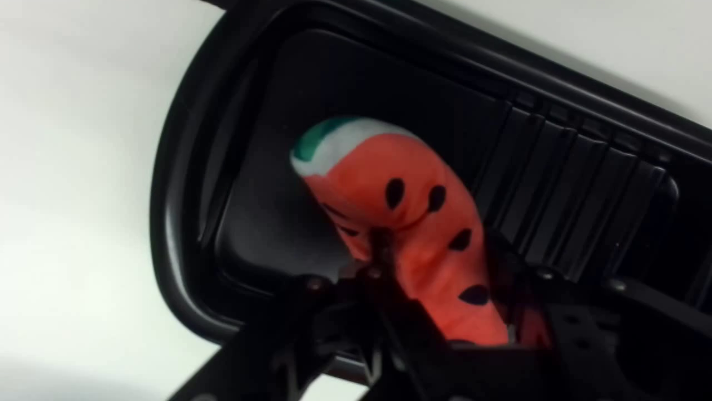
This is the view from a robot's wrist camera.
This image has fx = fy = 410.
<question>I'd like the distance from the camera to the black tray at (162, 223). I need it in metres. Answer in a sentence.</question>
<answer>I'd estimate 0.158m.</answer>
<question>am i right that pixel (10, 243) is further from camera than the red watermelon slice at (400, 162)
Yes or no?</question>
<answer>Yes.</answer>
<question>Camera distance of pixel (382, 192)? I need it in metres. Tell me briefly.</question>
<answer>Around 0.143m.</answer>
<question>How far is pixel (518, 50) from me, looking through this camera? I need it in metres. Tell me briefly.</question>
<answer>0.159m or so.</answer>
